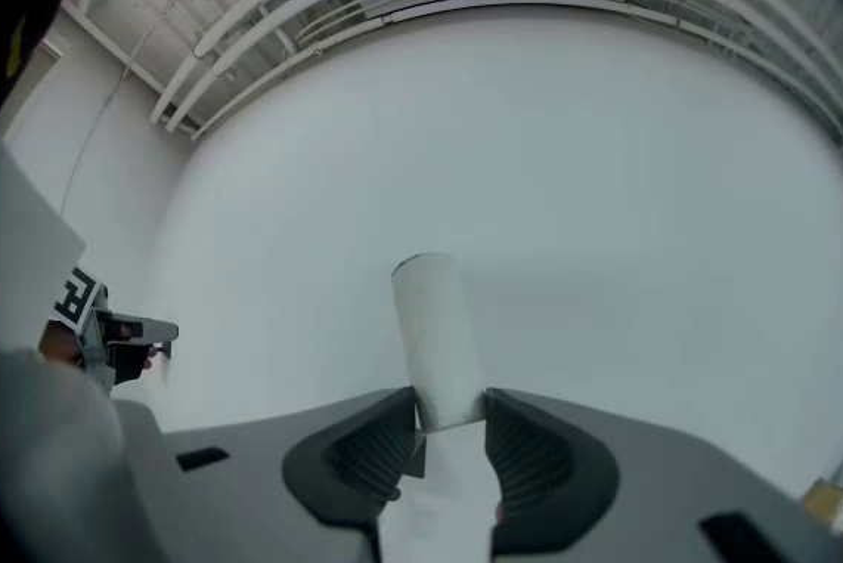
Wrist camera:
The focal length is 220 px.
### How long is the white tube at (445, 373), measured along its longest visible side in m?
0.093

### Test: the white tube at (445, 373) width greater than 0.02 m?
Yes.

### In this picture, how far from the camera is the white tube at (445, 373) in m?
0.109

